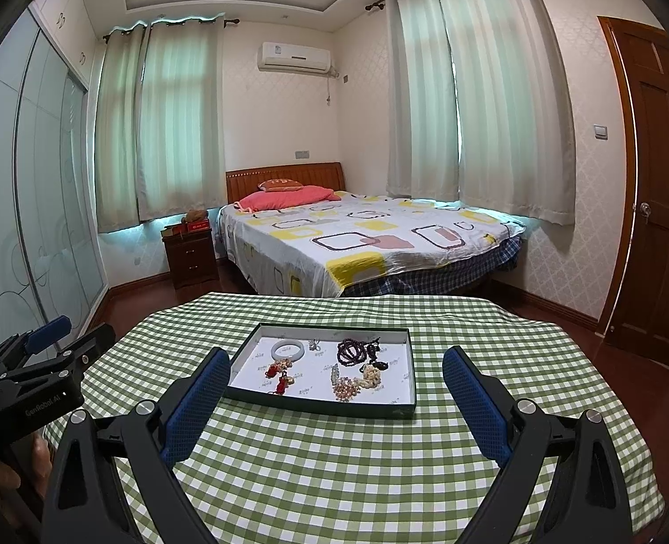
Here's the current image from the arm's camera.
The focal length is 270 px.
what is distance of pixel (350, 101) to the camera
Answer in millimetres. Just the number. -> 2666
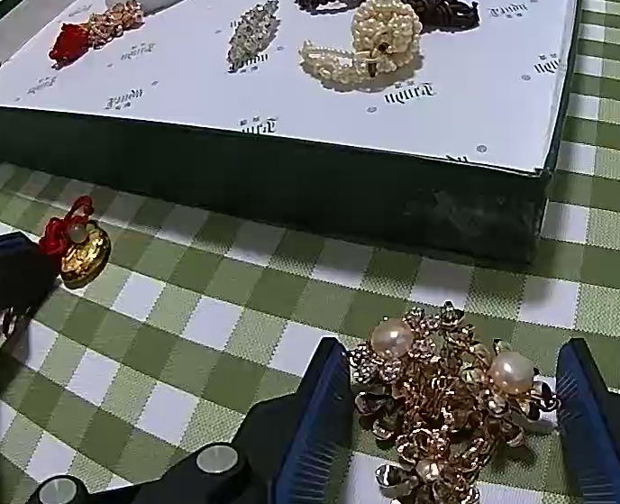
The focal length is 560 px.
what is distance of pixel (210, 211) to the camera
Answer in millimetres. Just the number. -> 182
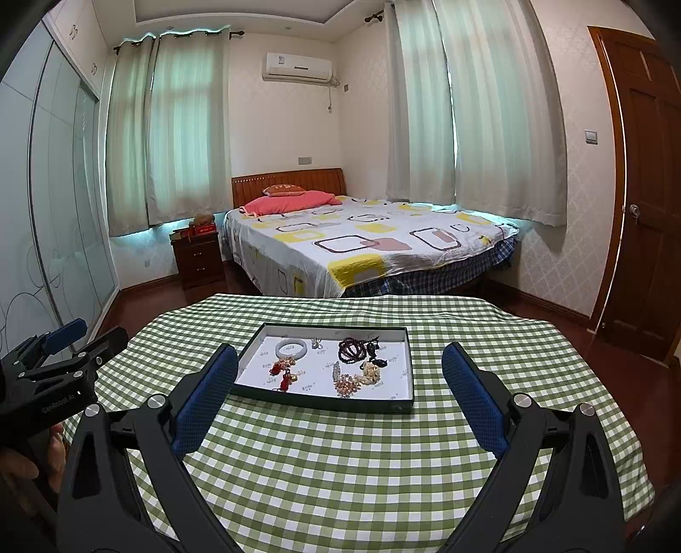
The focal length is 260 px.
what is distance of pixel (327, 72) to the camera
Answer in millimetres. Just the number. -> 2497
